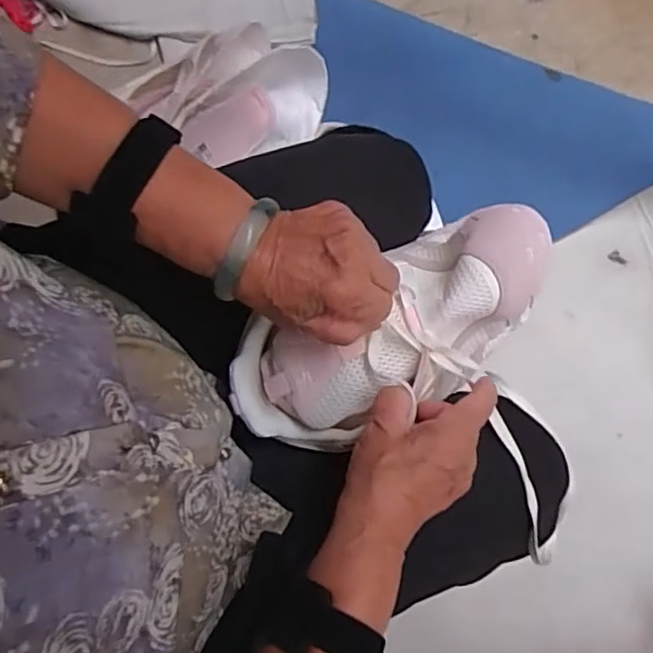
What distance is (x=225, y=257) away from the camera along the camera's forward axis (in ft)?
1.10

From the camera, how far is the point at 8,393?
0.23m

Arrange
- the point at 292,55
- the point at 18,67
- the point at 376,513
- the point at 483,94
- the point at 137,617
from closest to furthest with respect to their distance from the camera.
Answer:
the point at 137,617 → the point at 18,67 → the point at 376,513 → the point at 292,55 → the point at 483,94

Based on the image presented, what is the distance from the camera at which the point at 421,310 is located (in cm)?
40.4

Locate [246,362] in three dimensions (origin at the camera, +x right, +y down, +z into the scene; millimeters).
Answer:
(-58, 26, 439)

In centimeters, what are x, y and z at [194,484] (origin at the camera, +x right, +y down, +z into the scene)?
(-7.8, 9.3, 35.4)

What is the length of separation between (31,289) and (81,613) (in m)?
0.14

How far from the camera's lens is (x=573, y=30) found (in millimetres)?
896

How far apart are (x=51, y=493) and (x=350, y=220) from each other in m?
0.21

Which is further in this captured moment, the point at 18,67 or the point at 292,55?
the point at 292,55

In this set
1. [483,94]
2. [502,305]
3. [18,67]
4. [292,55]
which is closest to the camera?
[18,67]

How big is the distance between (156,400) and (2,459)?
13.7 centimetres

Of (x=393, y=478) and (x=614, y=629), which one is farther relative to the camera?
(x=614, y=629)

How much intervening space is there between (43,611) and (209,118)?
524mm

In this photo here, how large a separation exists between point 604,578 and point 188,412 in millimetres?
637

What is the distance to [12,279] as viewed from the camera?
268mm

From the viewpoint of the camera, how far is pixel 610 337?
834mm

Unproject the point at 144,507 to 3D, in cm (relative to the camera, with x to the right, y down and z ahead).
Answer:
(-8.0, 8.0, 26.6)

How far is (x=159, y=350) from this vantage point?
0.38m

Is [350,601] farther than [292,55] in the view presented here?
No

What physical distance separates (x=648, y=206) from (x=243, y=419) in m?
0.69

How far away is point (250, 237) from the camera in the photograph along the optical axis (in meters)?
0.34

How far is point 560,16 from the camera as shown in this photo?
900 mm
